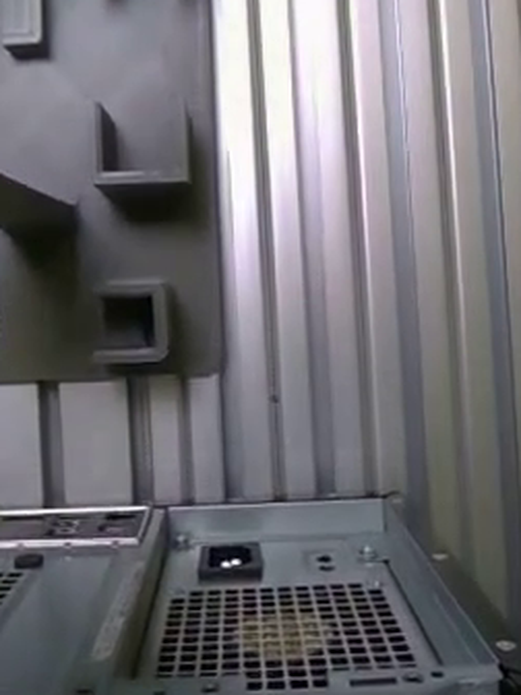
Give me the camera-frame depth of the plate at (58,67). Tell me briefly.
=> Roughly 33.9 centimetres from the viewpoint.
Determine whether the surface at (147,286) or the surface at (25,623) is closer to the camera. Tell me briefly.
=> Going with the surface at (25,623).
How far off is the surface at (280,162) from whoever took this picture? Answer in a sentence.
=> The camera is 35.2 centimetres from the surface at (280,162).
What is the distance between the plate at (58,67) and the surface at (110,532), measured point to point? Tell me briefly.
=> Roughly 19.5 centimetres.
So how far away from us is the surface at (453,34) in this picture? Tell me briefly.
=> Maybe 34.9 centimetres.
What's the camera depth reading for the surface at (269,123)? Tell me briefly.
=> 35.0 centimetres, roughly.
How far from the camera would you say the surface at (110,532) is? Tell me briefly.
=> Close to 32.0 centimetres.
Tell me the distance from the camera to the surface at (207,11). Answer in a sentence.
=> That's 34.3 centimetres.
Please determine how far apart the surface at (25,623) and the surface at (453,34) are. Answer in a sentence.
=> It comes to 28.6 centimetres.
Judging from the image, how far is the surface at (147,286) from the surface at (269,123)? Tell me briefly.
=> Somewhere around 9.7 centimetres.
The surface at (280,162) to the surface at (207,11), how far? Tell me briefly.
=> Straight line: 7.4 centimetres.
